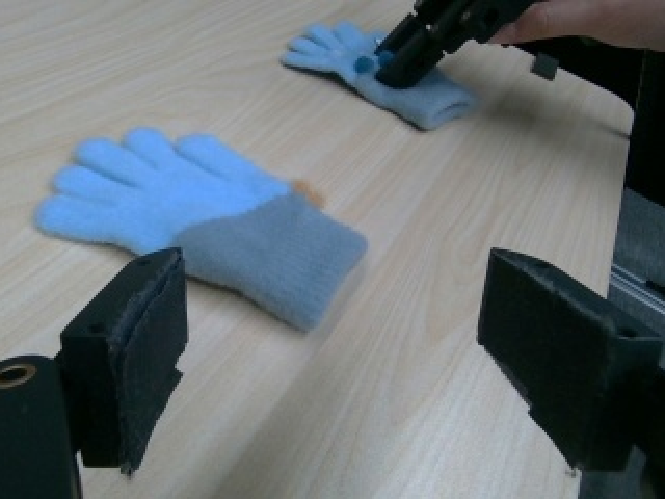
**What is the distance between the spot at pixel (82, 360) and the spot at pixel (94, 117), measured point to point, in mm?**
200 mm

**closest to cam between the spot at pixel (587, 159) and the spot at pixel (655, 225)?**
the spot at pixel (587, 159)

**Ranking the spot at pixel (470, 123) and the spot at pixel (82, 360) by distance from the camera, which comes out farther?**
the spot at pixel (470, 123)

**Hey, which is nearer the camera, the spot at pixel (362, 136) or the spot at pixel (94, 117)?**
the spot at pixel (94, 117)

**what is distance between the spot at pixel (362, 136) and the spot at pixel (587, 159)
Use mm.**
169 mm

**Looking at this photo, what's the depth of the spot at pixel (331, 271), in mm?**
182 mm

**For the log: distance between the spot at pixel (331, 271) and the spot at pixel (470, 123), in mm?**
193 mm

